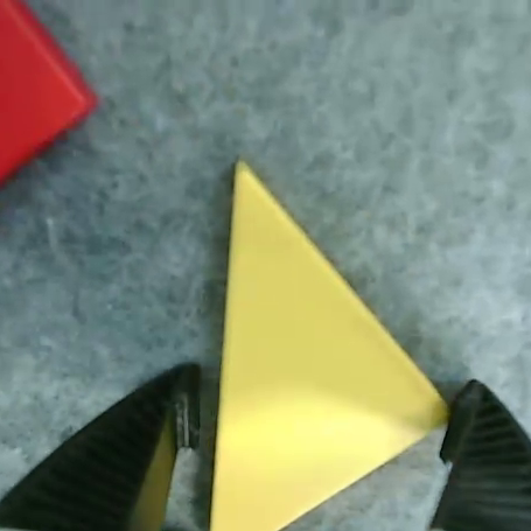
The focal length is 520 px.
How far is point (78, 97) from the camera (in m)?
0.090
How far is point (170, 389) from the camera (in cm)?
10.8
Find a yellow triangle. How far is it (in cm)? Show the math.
Pixel: (325, 399)
Edge pixels: (223, 361), (422, 375)
Size in the image = sqrt((422 - 223)^2 + (375 - 361)^2) = 199 px
Physical size ≈ 4.1 cm
Distance from the camera = focal length * physical size / size in the image = 520 * 4.1 / 199 = 10.7 cm
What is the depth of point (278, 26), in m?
0.093
